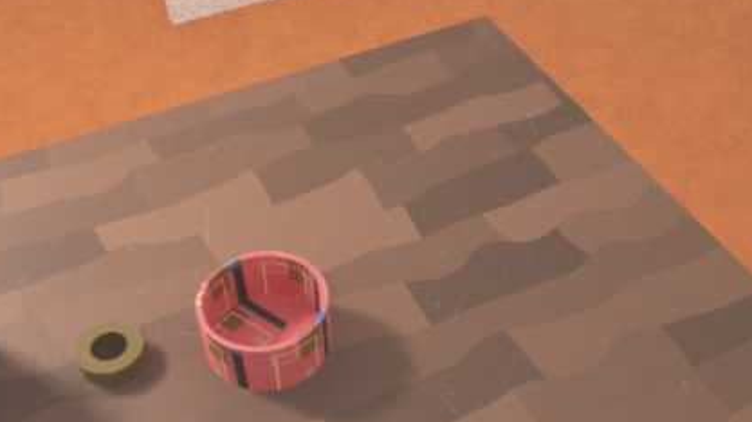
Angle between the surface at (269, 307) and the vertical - 90 degrees
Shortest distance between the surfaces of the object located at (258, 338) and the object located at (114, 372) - 51 millimeters
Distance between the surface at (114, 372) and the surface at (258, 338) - 126 millimeters
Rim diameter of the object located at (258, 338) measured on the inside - 103 millimeters
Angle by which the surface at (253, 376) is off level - 89 degrees
